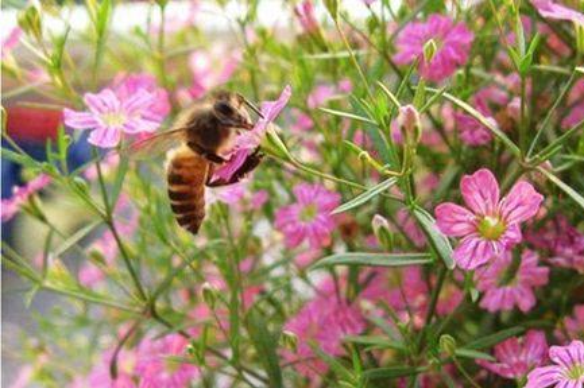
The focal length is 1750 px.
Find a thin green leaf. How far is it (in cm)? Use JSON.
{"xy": [374, 259], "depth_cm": 16.3}
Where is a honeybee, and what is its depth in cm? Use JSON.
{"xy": [202, 152], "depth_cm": 16.9}
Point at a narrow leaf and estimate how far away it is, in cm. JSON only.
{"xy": [366, 196], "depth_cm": 15.0}
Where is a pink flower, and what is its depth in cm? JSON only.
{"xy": [486, 218], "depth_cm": 15.2}
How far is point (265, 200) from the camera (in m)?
0.194
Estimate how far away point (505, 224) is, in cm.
15.1
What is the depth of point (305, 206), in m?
0.182
